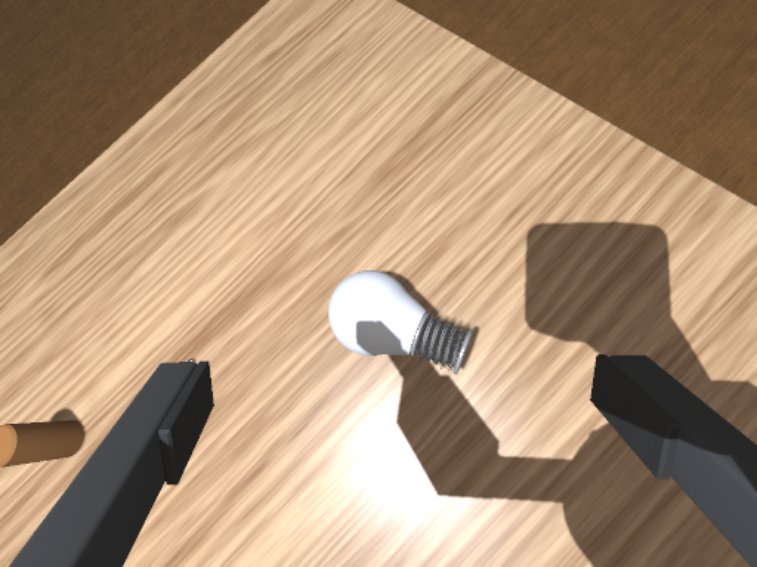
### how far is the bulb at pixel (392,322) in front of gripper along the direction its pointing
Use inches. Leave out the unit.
4.8

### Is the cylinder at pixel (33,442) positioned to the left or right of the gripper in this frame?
left

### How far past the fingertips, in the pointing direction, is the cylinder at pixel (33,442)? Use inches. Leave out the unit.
5.1

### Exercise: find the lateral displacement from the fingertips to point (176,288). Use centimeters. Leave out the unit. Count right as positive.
-13.6

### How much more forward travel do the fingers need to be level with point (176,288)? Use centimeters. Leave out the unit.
20.9

